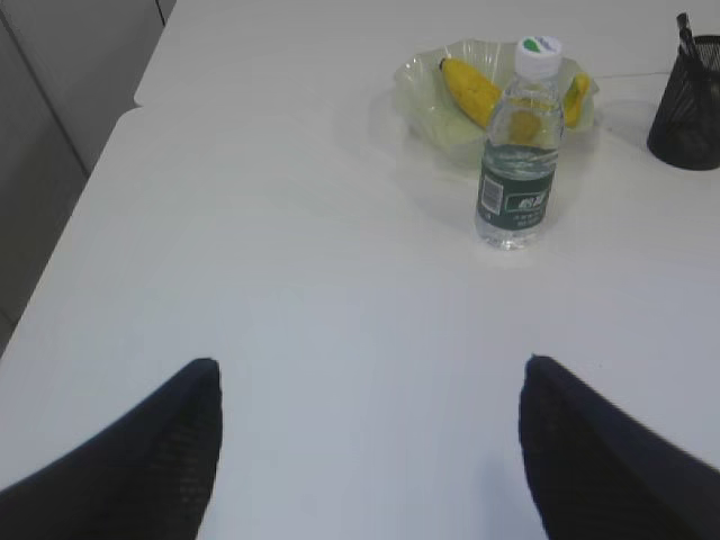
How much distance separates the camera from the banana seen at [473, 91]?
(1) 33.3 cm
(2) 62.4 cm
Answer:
(2) 62.4 cm
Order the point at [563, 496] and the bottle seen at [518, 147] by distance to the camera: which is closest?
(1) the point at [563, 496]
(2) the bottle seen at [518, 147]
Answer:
(1) the point at [563, 496]
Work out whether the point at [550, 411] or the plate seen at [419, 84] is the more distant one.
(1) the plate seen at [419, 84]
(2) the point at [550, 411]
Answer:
(1) the plate seen at [419, 84]
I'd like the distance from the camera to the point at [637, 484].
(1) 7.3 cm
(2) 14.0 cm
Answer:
(1) 7.3 cm
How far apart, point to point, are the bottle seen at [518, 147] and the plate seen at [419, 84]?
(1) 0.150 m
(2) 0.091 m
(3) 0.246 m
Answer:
(3) 0.246 m
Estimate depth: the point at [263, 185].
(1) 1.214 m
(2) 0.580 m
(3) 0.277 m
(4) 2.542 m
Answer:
(2) 0.580 m
